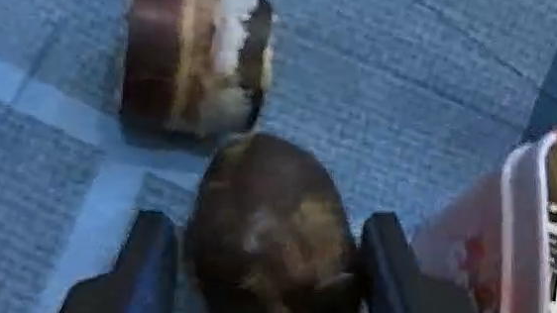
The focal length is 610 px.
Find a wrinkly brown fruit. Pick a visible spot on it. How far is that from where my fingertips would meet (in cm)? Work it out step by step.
Where the fingertips would meet: pixel (269, 247), depth ≈ 12.9 cm
Wrinkly brown fruit: pixel (269, 244), depth ≈ 10.1 cm
Forward = object depth − fingertip depth = 10.1 − 12.9 = -2.8 cm
Right of the fingertips ≈ 0.0 cm
Down from the fingertips ≈ -0.9 cm
Distance = √(forward² + right² + down²) = √((-2.8)² + 0.0² + (-0.9)²) = 2.9 cm
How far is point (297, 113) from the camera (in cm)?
15.1
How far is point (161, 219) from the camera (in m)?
0.111
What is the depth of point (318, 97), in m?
0.153
